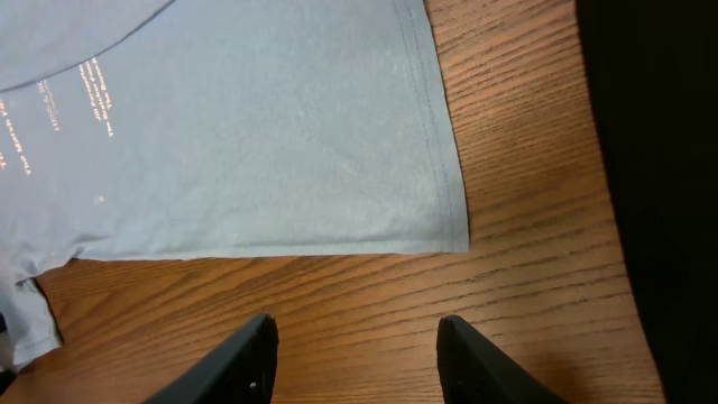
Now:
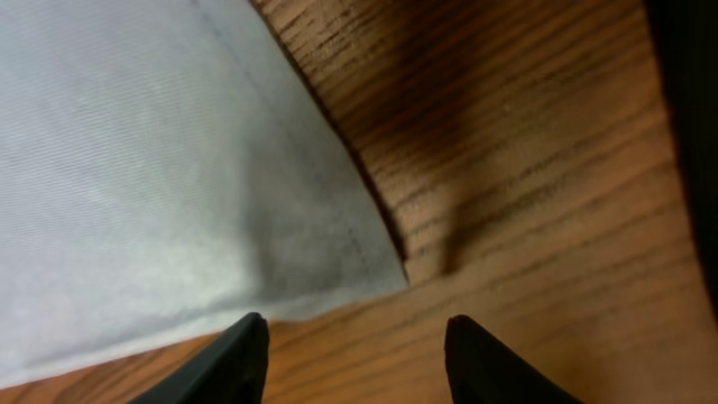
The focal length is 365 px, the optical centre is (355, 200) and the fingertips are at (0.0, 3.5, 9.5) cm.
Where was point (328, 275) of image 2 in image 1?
[433, 232]
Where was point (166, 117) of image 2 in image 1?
[395, 145]
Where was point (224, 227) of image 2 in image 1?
[394, 197]
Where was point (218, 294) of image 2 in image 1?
[371, 231]
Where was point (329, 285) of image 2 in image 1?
[431, 237]
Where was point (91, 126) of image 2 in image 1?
[363, 139]
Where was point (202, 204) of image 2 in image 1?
[390, 184]
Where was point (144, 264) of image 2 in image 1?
[344, 205]
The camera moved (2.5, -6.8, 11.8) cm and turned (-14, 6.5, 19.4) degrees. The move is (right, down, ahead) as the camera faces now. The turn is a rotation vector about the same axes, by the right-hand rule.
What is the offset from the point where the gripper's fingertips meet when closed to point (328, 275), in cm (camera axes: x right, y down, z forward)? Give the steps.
In image 1: (433, 232)
Lens distortion: small
Without the rotation = (433, 232) rotated by (14, -6.5, -19.4) degrees = (383, 123)
Shift in y = 123 - 275 = -152 px
Pixels from centre = 123 - 200 = -77 px
Depth = (focal length * move down - pixels from centre * move ahead) / shift = (365 * (-6.8) - (-77) * 11.8) / (-152) = (-2482 - (-908.6)) / (-152) = -1573.4 / (-152) = 10.4 cm
Right of the camera = (x - centre x) * depth / focal length = (328 - 355) * 10.4 / 365 = -0.8 cm
Down from the camera = (y - centre y) * depth / focal length = (275 - 200) * 10.4 / 365 = 2.1 cm
From the fingertips = (right, down, depth) - fingertips = (-0.8, 2.1, 10.4) - (0.0, 3.5, 9.5) = (-0.8, -1.4, 0.9) cm
If I closed now, would that point be between the fingertips? maybe
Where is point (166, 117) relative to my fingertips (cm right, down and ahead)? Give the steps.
In image 1: (395, 145)
Lens distortion: small
Without the rotation = (395, 145) rotated by (14, -6.5, -19.4) degrees = (318, 46)
Shift in x = 318 - 166 = 152 px
Pixels from centre = 318 - 355 = -37 px
Depth = (focal length * move right - pixels from centre * move ahead) / shift = (365 * 2.5 - (-37) * 11.8) / 152 = (912.5 - (-436.6)) / 152 = 1349.1 / 152 = 8.9 cm
Right of the camera = (x - centre x) * depth / focal length = (166 - 355) * 8.9 / 365 = -4.6 cm
Down from the camera = (y - centre y) * depth / focal length = (117 - 200) * 8.9 / 365 = -2.0 cm
From the fingertips = (right, down, depth) - fingertips = (-4.6, -2.0, 8.9) - (0.0, 3.5, 9.5) = (-4.6, -5.5, -0.6) cm
If I closed now, would that point be between the fingertips? no
